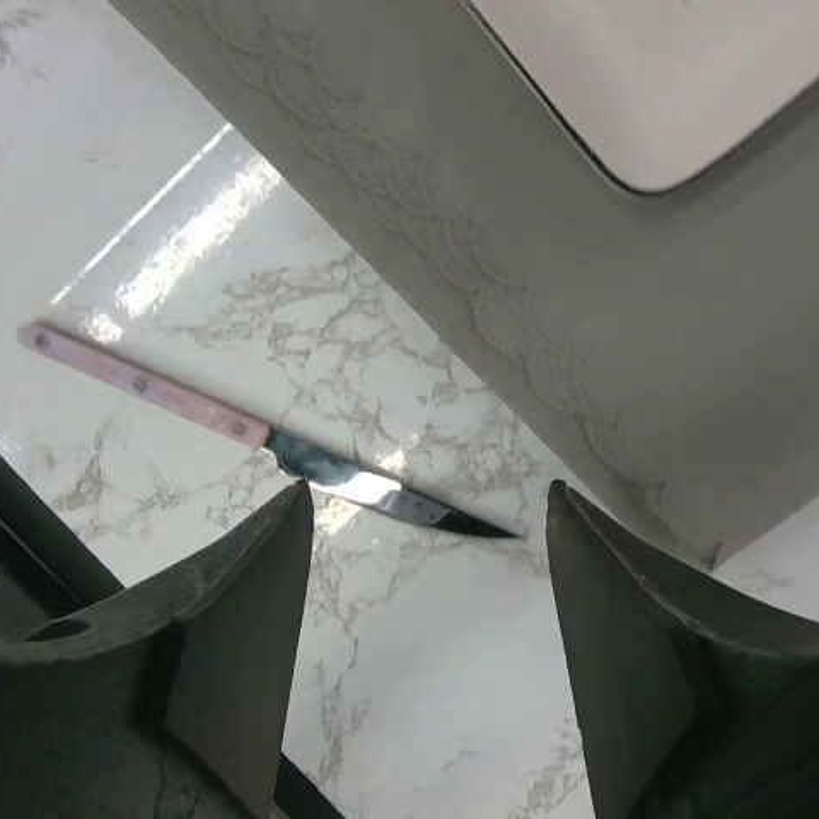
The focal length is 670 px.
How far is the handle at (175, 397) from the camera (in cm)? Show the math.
Physical size ≈ 11.6 cm
Edge pixels: (20, 329), (266, 438)
Size in pixels = √((266 − 20)² + (438 − 329)²) = 269 px
Depth = focal length × physical size / size in pixels = 670 × 11.6 / 269 = 28.9 cm
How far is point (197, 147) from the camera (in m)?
0.271
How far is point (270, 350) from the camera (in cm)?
28.6
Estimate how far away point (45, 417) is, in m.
0.298
